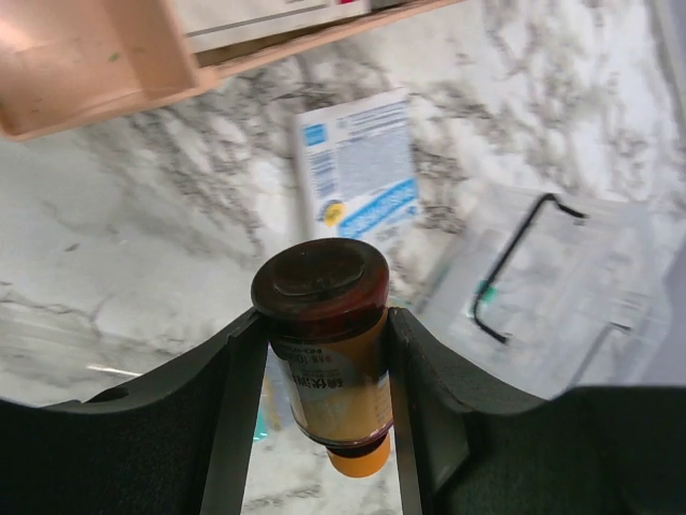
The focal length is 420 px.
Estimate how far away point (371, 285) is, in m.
0.13
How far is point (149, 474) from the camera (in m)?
0.06
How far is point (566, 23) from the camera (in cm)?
37.7
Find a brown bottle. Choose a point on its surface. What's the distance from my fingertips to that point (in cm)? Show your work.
Where the fingertips would meet: at (326, 315), depth ≈ 14.9 cm
Brown bottle: at (327, 354), depth ≈ 12.5 cm
Forward = object depth - fingertip depth = 12.5 - 14.9 = -2.4 cm
Right of the fingertips ≈ 0.1 cm
Down from the fingertips ≈ 0.9 cm
Distance = sqrt(forward^2 + right^2 + down^2) = sqrt((-2.4)^2 + 0.1^2 + 0.9^2) = 2.6 cm
